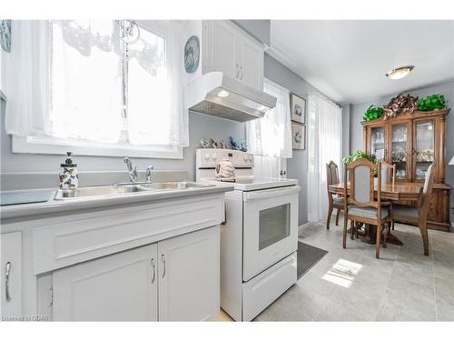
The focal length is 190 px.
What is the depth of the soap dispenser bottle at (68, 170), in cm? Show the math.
Edges: (68, 151), (68, 189)
Actual size: about 19.7 cm
Size in the image = 189 - 151 = 38 px
Distance from the camera = focal length * actual size / size in the image = 190 * 19.7 / 38 = 98.5 cm
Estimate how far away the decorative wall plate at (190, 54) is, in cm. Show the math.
Edges: (192, 35), (192, 73)
Actual size: about 29.7 cm
Size in the image = 73 - 35 = 38 px
Distance from the camera = focal length * actual size / size in the image = 190 * 29.7 / 38 = 148.5 cm
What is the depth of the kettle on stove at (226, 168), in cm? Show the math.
Edges: (225, 158), (225, 181)
Actual size: about 18.7 cm
Size in the image = 181 - 158 = 23 px
Distance from the camera = focal length * actual size / size in the image = 190 * 18.7 / 23 = 154.5 cm
